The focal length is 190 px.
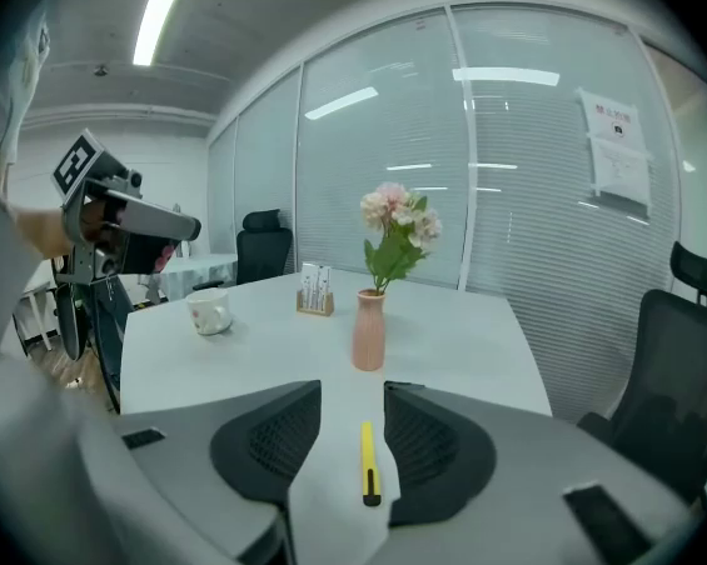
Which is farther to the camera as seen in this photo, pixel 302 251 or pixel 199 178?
pixel 199 178

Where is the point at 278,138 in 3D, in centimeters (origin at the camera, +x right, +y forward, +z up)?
(-59.6, 125.5, 116.7)

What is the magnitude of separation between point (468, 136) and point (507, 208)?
343 mm

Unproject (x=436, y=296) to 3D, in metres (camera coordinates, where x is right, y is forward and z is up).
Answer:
(0.314, 0.684, -0.053)

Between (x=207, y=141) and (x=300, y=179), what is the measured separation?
9.164 feet

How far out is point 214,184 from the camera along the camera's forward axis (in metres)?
2.183

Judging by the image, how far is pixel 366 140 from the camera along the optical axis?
88.9 centimetres

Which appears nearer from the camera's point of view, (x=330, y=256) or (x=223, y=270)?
(x=330, y=256)

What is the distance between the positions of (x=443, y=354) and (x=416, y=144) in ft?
2.969

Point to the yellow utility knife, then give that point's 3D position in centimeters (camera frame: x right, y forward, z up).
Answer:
[369, 461], at (1.8, 15.0, -18.7)

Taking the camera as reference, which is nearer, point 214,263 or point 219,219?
point 214,263

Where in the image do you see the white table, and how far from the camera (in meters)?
(451,336), 0.404 meters

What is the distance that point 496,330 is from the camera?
422 mm

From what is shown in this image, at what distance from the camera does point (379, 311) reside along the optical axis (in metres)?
0.286

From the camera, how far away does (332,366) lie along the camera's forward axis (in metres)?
0.308

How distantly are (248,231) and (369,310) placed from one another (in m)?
1.500

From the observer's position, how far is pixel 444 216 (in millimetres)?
770

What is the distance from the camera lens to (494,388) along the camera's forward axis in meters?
0.238

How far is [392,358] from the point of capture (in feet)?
1.102
